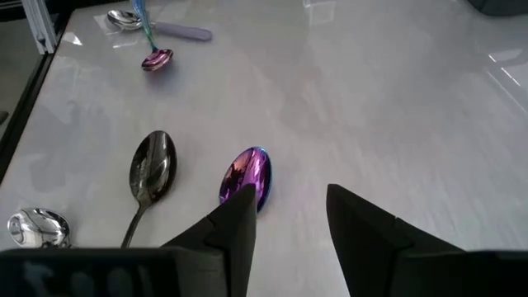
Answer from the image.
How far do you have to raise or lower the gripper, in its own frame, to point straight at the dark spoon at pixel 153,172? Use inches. down 1.8
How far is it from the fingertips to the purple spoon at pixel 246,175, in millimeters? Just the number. 116
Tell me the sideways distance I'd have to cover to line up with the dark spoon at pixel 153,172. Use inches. left 4.4
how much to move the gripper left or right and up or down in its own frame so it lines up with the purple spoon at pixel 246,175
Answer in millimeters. left 29 and down 42
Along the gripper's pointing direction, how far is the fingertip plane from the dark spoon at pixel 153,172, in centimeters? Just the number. 11.7
